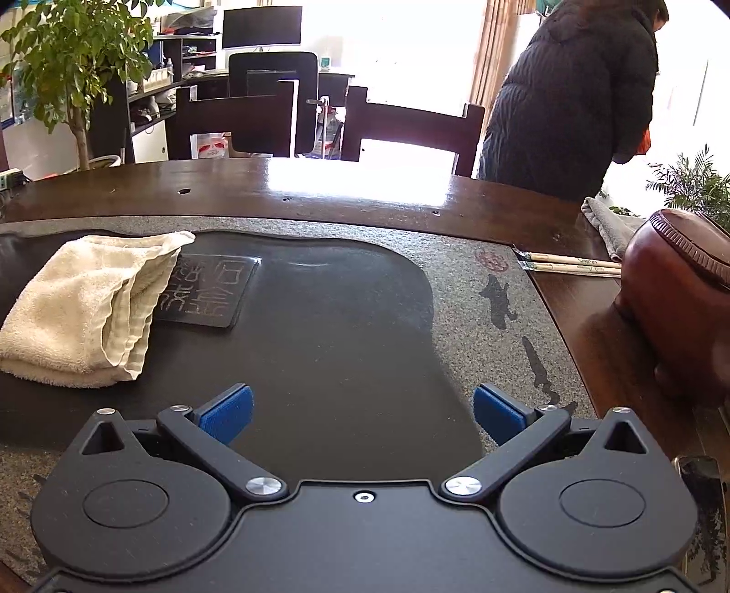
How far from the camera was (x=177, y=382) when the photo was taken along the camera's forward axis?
19.9 cm

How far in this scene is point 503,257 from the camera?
0.36m

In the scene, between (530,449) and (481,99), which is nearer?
(530,449)

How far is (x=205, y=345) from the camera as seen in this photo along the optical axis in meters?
0.23

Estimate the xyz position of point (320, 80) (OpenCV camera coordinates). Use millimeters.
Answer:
(-282, -1481, 1890)

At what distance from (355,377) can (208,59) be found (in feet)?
9.67

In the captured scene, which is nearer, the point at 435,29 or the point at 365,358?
the point at 365,358

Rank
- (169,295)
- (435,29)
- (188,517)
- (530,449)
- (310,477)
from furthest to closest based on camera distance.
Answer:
(435,29)
(169,295)
(310,477)
(530,449)
(188,517)

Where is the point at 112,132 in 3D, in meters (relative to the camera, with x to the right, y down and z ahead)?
(-1.276, -0.881, 1.216)

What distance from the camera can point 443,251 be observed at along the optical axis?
1.153 ft

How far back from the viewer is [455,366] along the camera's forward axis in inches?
9.22

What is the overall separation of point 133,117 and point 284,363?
193.4 centimetres

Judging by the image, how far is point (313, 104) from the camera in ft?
4.71

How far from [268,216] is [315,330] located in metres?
0.18

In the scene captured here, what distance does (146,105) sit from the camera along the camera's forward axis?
1.43 meters

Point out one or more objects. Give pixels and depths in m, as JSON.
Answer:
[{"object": "towel", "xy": [82, 306], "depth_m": 0.190}]

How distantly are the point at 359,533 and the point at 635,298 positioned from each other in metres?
0.35

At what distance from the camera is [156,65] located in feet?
4.43
